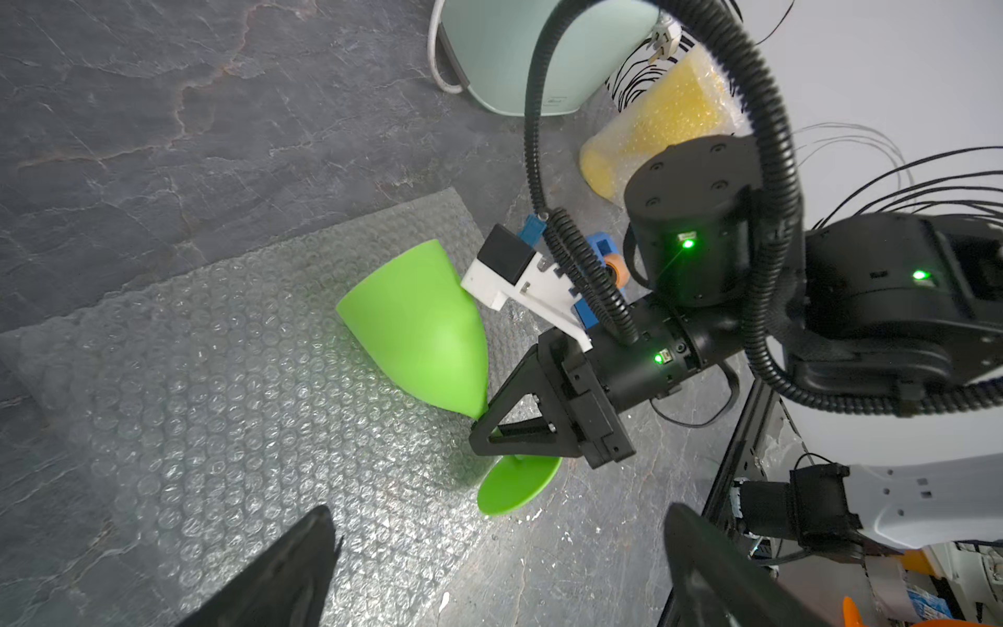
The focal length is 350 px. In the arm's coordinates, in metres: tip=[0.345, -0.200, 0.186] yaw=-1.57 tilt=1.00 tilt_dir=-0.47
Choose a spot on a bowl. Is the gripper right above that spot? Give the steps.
Bowl: at (418, 325)
Where the gripper would land: (343, 487)
Gap right in the picture ~ 0.011 m
Gap up in the picture ~ 0.083 m
Picture right, in the arm's axes = (cos(yaw), sin(yaw)) = (cos(-1.57), sin(-1.57)) = (0.001, -1.000)
Picture up, in the arm's axes = (-sin(yaw), cos(yaw)) = (1.000, 0.001)
Move = gap right * picture right + gap up * picture up = 0.011 * (0.001, -1.000) + 0.083 * (1.000, 0.001) = (0.083, -0.011) m
Goal = tip + move = (0.345, -0.200) + (0.083, -0.011) = (0.428, -0.211) m
Length of the move = sqrt(0.083**2 + (-0.011)**2) = 0.084 m
Lined up (within 0.02 m)? 0.084 >= 0.02, so no
